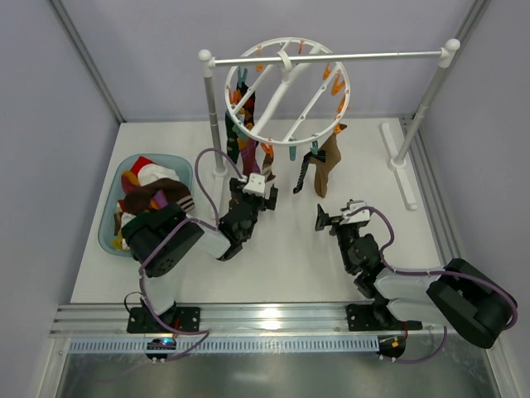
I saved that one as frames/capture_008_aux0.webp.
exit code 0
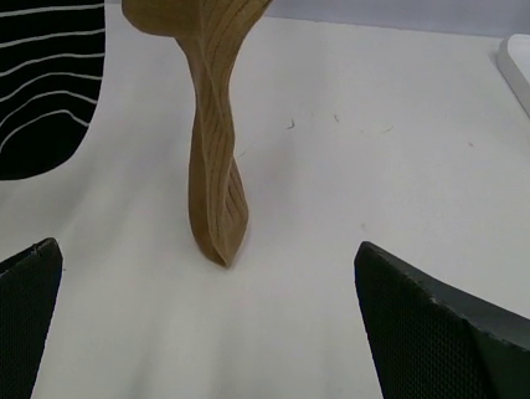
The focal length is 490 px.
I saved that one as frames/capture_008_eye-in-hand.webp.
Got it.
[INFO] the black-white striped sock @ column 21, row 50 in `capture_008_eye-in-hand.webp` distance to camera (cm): 18.0
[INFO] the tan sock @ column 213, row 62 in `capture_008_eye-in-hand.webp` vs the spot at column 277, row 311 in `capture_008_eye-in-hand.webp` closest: tan sock @ column 213, row 62 in `capture_008_eye-in-hand.webp`
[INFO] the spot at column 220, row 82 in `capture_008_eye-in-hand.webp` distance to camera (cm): 21.3
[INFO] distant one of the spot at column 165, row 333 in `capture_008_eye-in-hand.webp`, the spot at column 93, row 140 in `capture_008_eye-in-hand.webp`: spot at column 93, row 140 in `capture_008_eye-in-hand.webp`
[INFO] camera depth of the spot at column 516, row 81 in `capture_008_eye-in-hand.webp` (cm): 47.4
